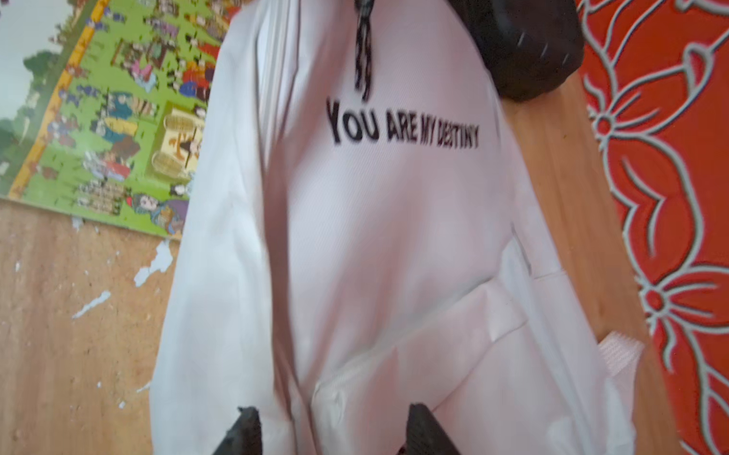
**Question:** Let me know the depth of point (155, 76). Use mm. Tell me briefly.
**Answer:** Roughly 194 mm.

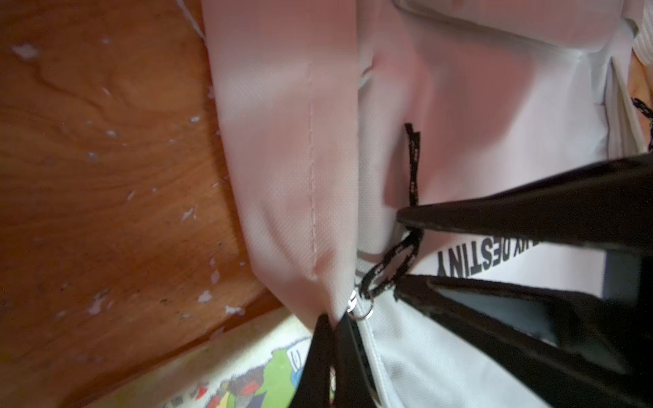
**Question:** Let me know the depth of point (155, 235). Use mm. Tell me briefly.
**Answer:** Roughly 84 mm.

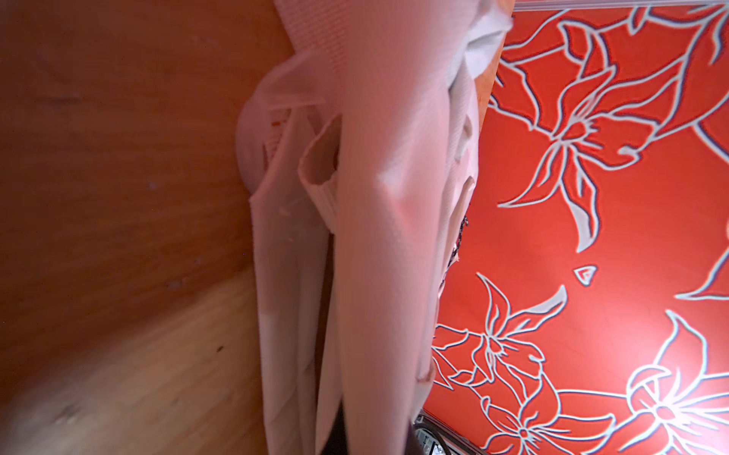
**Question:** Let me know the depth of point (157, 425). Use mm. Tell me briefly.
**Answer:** Roughly 85 mm.

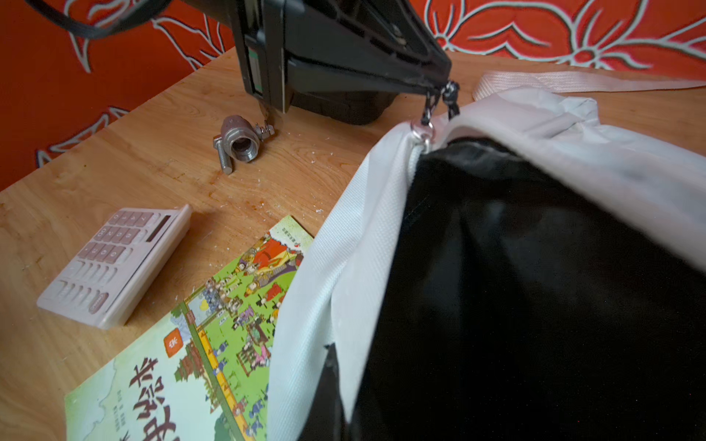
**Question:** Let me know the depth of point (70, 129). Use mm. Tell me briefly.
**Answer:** Roughly 472 mm.

